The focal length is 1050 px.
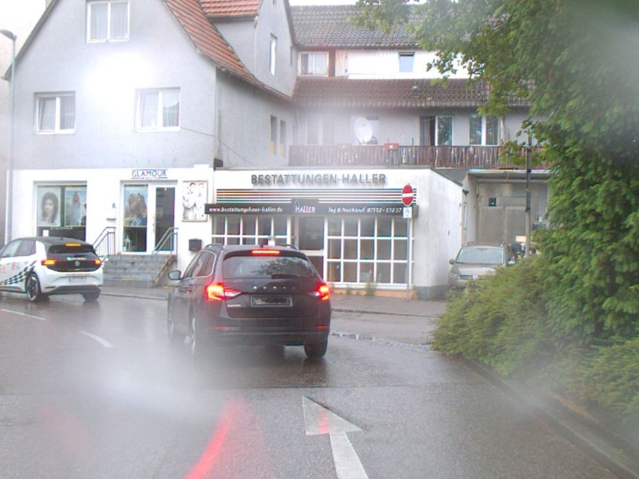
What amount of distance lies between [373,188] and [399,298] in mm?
3690

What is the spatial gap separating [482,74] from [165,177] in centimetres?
1618

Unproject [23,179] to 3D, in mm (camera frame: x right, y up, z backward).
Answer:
(-10162, 1963, -36324)

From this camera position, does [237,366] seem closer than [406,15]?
Yes

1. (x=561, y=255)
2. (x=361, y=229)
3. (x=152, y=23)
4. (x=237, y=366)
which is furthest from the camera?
(x=361, y=229)

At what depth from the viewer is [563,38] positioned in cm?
934

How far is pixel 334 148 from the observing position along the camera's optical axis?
4188 centimetres

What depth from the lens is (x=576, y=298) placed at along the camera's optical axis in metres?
9.22

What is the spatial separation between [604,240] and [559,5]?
2.17m

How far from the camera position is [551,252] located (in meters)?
10.1

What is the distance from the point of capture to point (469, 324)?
546 inches

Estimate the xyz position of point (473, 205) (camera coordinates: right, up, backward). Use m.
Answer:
(6.11, 1.29, -41.69)

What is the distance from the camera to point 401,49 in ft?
142

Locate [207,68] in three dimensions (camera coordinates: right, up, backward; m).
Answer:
(-3.60, 5.29, -34.16)

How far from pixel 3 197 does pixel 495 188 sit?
19252mm

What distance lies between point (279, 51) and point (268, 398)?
32158mm

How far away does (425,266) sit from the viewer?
31.8m

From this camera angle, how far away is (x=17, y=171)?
36364 mm

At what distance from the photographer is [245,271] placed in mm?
12844

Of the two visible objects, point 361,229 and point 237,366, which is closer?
point 237,366

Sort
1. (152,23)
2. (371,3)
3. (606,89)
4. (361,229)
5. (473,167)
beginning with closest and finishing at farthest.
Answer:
(606,89), (371,3), (152,23), (361,229), (473,167)

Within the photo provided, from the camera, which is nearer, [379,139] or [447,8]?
[447,8]

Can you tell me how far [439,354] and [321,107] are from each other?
95.5 ft
